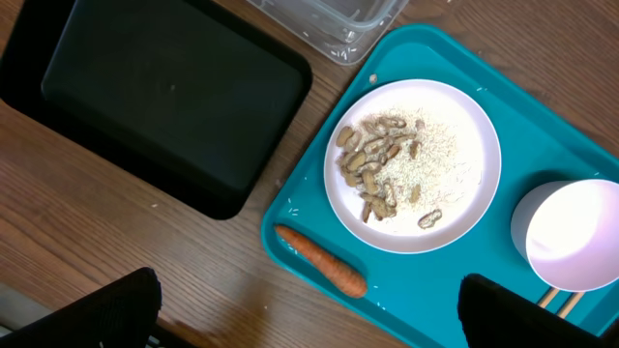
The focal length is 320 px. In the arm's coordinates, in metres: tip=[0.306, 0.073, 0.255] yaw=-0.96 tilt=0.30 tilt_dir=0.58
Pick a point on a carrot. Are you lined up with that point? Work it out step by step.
Carrot: at (344, 276)
Where the gripper would land: (308, 168)
Offset right in the picture: about 0.042 m
Offset up in the picture: about -0.120 m
Picture right, in the arm's axes = (cos(yaw), sin(yaw)) = (cos(-0.96), sin(-0.96)) = (0.574, -0.819)
Picture up, in the arm's axes = (-sin(yaw), cos(yaw)) = (0.819, 0.574)
Move = offset right * picture right + offset up * picture up = 0.042 * (0.574, -0.819) + (-0.120) * (0.819, 0.574) = (-0.074, -0.103) m
New position = tip + move = (0.306, 0.073) + (-0.074, -0.103) = (0.232, -0.030) m
Distance to move = sqrt((-0.074)^2 + (-0.103)^2) = 0.127 m
Lined up (within 0.02 m)? 0.127 >= 0.02, so no
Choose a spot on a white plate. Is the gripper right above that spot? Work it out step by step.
White plate: at (420, 93)
Where the gripper would land: (308, 168)
Offset right in the picture: about 0.117 m
Offset up in the picture: about 0.082 m
Picture right, in the arm's axes = (cos(yaw), sin(yaw)) = (cos(-0.96), sin(-0.96)) = (0.574, -0.819)
Picture up, in the arm's axes = (-sin(yaw), cos(yaw)) = (0.819, 0.574)
Move = offset right * picture right + offset up * picture up = 0.117 * (0.574, -0.819) + 0.082 * (0.819, 0.574) = (0.134, -0.049) m
New position = tip + move = (0.306, 0.073) + (0.134, -0.049) = (0.440, 0.024) m
Distance to move = sqrt(0.134^2 + (-0.049)^2) = 0.143 m
Lined up (within 0.02 m)? 0.143 >= 0.02, so no
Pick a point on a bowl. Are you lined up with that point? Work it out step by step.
Bowl: at (564, 217)
Where the gripper would land: (308, 168)
Offset right in the picture: about 0.289 m
Offset up in the picture: about -0.052 m
Picture right, in the arm's axes = (cos(yaw), sin(yaw)) = (cos(-0.96), sin(-0.96)) = (0.574, -0.819)
Picture up, in the arm's axes = (-sin(yaw), cos(yaw)) = (0.819, 0.574)
Move = offset right * picture right + offset up * picture up = 0.289 * (0.574, -0.819) + (-0.052) * (0.819, 0.574) = (0.123, -0.267) m
New position = tip + move = (0.306, 0.073) + (0.123, -0.267) = (0.429, -0.194) m
Distance to move = sqrt(0.123^2 + (-0.267)^2) = 0.294 m
Lined up (within 0.02 m)? 0.294 >= 0.02, so no
